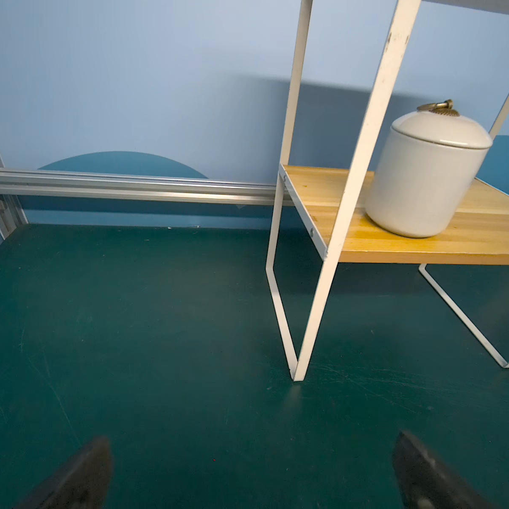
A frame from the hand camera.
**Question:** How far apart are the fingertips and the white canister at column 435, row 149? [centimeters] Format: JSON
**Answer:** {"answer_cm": 22.1}

